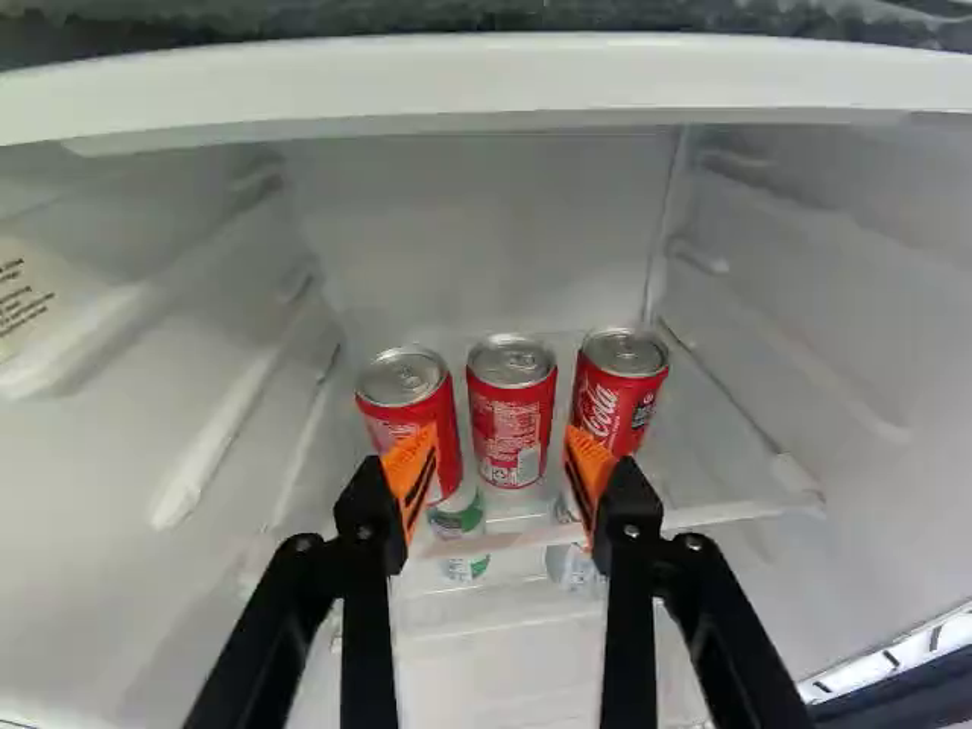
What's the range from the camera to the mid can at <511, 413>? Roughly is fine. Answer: Approximately 22 centimeters
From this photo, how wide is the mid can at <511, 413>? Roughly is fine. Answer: Approximately 5 centimeters
